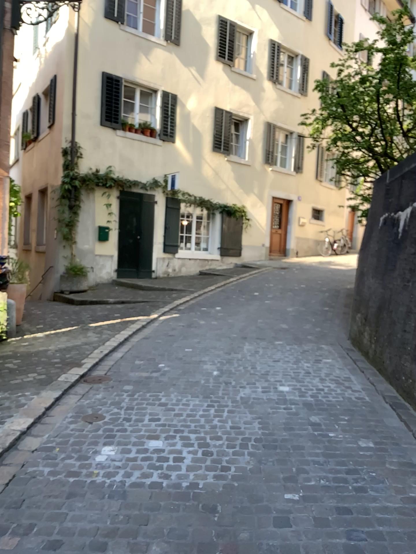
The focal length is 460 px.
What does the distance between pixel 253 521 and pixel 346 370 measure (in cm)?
279

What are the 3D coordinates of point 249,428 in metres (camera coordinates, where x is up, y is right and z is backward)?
(-1.09, 0.29, -3.31)

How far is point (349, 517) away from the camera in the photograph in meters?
2.30

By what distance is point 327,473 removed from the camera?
2.69m

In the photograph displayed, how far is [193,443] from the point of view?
3.05 metres

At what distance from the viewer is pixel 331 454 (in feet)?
9.63

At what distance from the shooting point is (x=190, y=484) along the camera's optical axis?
2.56 metres

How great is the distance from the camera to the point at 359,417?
3541mm

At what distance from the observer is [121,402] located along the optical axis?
3.78 meters

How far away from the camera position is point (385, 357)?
15.1 ft

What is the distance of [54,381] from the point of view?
4.22 meters

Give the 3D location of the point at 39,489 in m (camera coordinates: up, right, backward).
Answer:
(-1.15, -0.92, -2.50)

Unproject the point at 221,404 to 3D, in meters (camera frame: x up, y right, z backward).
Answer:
(-1.05, 0.10, -3.77)

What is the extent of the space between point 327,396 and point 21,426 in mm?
2443

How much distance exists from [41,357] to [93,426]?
6.14 ft

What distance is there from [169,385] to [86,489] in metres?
1.77
